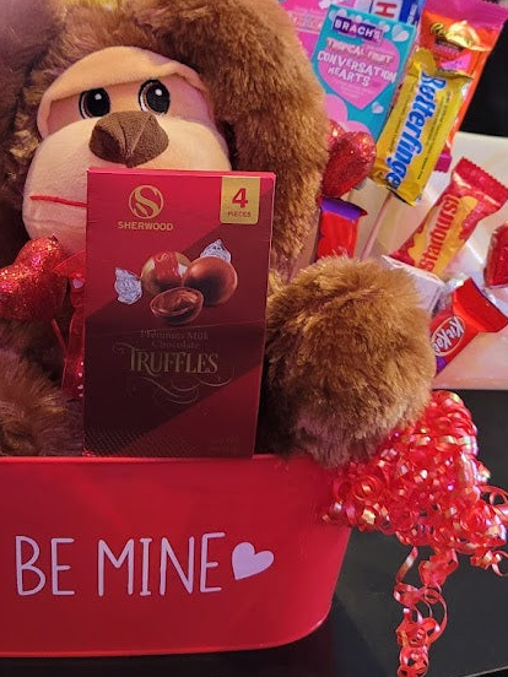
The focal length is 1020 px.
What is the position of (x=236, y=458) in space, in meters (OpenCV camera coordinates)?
(-0.01, 0.06, 0.54)

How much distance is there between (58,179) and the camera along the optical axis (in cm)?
56

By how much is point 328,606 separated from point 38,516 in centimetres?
20

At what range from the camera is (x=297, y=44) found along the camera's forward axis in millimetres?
584

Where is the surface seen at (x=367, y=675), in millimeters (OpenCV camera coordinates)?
(64, 191, 611)

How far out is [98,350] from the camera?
1.66ft

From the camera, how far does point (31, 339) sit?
0.60 metres

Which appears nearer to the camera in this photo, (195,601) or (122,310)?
(122,310)

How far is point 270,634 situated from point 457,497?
151 millimetres

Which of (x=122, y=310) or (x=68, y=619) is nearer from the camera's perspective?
(x=122, y=310)

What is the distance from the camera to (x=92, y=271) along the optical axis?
49 centimetres

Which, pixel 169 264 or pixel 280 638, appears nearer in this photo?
pixel 169 264

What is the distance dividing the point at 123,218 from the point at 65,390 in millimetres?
127

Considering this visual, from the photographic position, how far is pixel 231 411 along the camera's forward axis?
53cm

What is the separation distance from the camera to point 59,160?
1.84ft

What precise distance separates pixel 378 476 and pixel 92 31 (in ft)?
0.98

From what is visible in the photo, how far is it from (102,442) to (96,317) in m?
0.07

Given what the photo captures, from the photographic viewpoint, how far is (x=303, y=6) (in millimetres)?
675

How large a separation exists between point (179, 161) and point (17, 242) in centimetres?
12

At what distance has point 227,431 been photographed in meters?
0.53

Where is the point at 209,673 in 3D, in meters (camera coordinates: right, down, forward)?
(-0.03, 0.19, 0.60)
